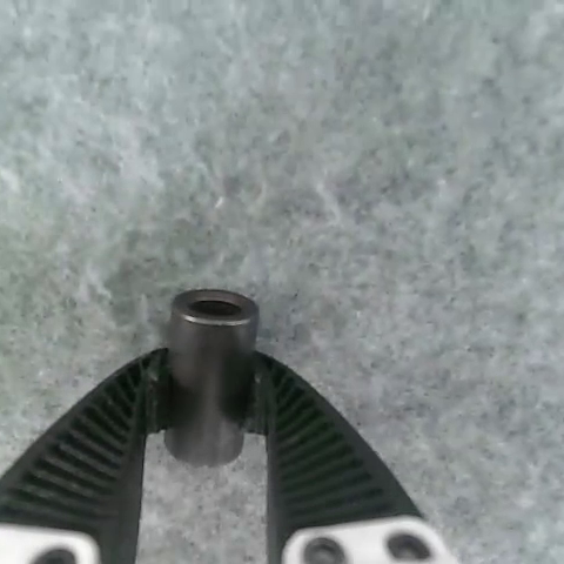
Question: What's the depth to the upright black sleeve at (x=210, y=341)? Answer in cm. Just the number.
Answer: 11

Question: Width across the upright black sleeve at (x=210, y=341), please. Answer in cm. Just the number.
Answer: 2

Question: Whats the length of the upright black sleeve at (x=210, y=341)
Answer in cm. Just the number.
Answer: 4

